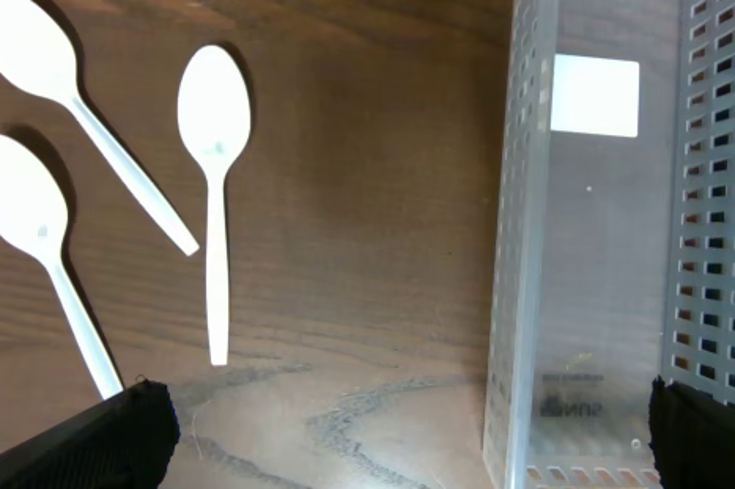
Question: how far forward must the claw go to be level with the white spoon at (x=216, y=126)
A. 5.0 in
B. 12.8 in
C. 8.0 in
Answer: C. 8.0 in

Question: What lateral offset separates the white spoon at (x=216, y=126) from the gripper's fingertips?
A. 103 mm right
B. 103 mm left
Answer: B. 103 mm left

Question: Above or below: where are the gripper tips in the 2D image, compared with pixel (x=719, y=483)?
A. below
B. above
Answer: B. above

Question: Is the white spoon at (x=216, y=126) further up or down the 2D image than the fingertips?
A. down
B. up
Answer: B. up

